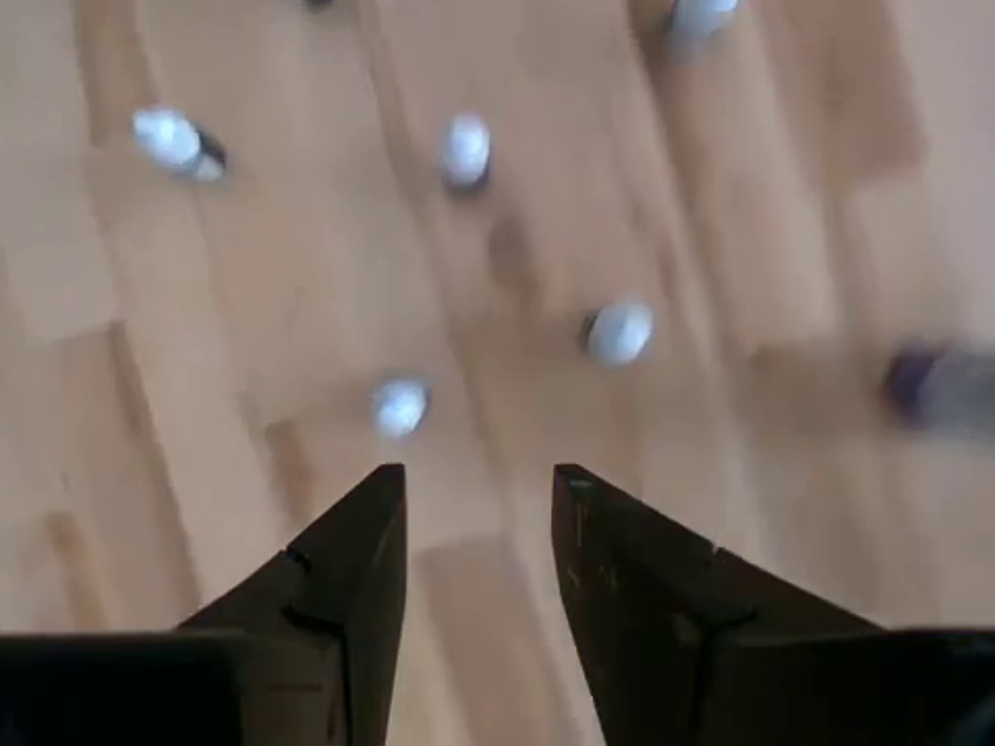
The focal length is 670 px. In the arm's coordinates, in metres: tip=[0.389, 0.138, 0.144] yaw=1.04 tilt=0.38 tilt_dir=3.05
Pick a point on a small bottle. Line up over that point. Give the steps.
Small bottle: at (187, 152)
Going straight down, the gripper lands at: (514, 415)
Gap right in the picture ≈ -0.112 m
Gap up in the picture ≈ 0.094 m
Picture right, in the arm's axes = (cos(yaw), sin(yaw)) = (cos(1.04), sin(1.04)) = (0.506, 0.862)
Picture up, in the arm's axes = (-sin(yaw), cos(yaw)) = (-0.862, 0.506)
Move = gap right · picture right + gap up · picture up = -0.112 · (0.506, 0.862) + 0.094 · (-0.862, 0.506) = (-0.138, -0.049) m
Goal = tip + move = (0.389, 0.138) + (-0.138, -0.049) = (0.251, 0.089) m
Distance to move = √((-0.138)² + (-0.049)²) = 0.146 m
Lined up before the move (within 0.02 m)? 0.146 ≥ 0.02, so no
